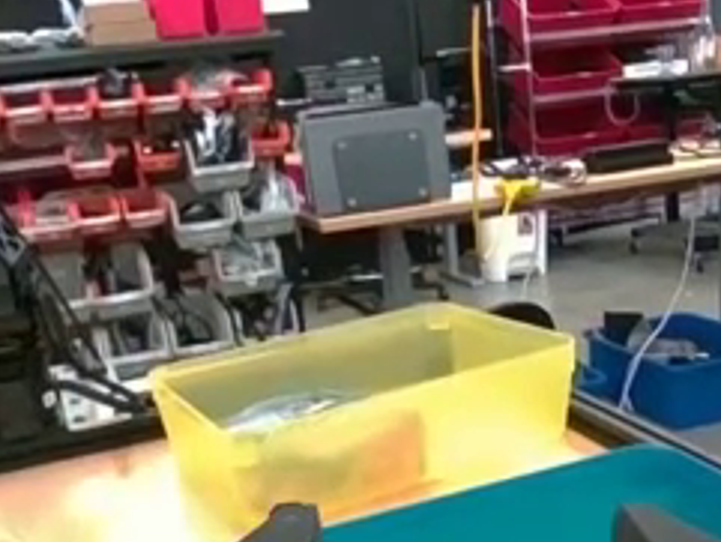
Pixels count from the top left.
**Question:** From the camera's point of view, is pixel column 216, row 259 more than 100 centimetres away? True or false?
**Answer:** True

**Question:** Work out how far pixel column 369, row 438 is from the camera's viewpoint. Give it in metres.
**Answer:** About 0.604 metres

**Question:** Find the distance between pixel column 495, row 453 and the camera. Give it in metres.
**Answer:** About 0.648 metres

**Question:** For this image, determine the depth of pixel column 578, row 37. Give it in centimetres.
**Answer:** About 338.2 centimetres

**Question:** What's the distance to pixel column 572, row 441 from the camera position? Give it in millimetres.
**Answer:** About 663 millimetres

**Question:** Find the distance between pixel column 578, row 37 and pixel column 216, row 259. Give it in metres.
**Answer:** About 1.635 metres

